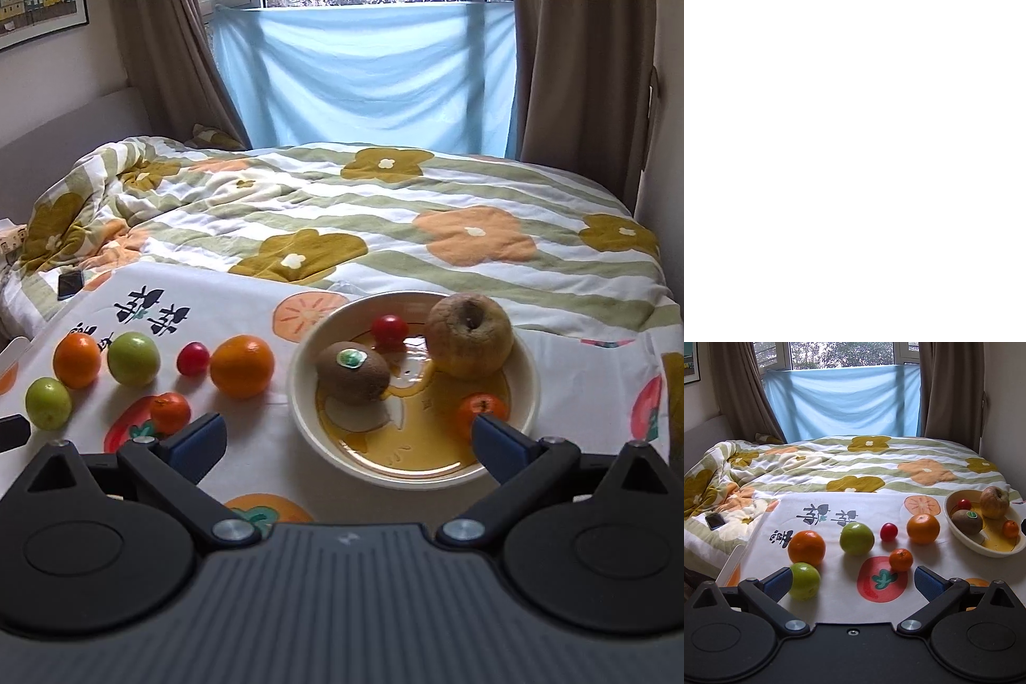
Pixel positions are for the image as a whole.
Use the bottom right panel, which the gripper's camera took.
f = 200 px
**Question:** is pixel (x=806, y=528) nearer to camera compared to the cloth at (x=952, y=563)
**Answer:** No.

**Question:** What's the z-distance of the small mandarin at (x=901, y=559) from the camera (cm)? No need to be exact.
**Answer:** The depth is 28 cm.

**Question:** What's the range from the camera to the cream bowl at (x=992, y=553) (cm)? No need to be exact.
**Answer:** It's 26 cm away.

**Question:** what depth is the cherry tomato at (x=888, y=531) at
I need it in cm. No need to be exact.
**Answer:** Around 33 cm.

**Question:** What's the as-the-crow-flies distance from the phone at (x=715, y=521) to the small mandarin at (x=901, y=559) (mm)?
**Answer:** Somewhere around 836 mm.

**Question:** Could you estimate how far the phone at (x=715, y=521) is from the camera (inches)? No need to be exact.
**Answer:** Approximately 29 in.

